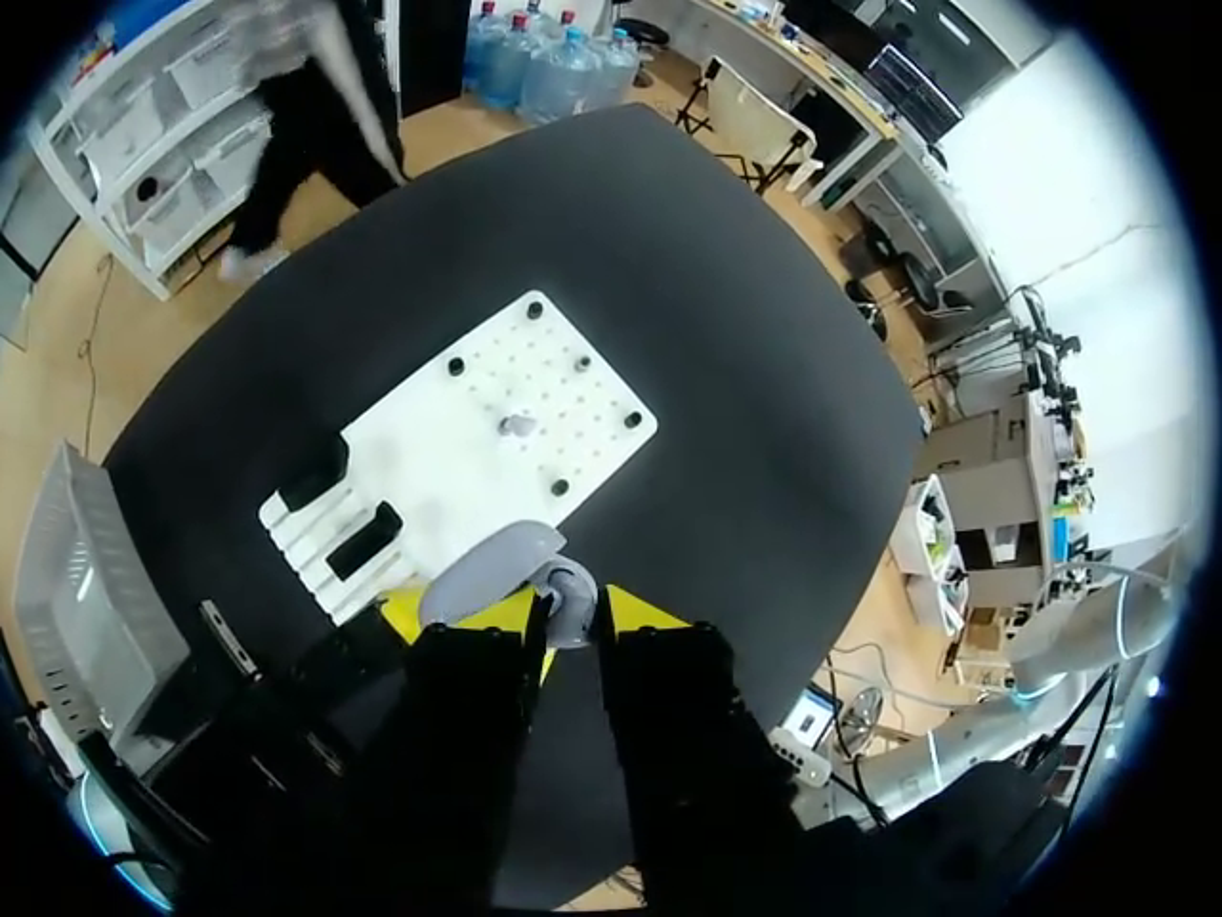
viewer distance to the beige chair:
94.3 cm.
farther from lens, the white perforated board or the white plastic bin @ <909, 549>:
The white plastic bin.
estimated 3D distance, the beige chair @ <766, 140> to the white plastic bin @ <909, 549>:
161.0 cm.
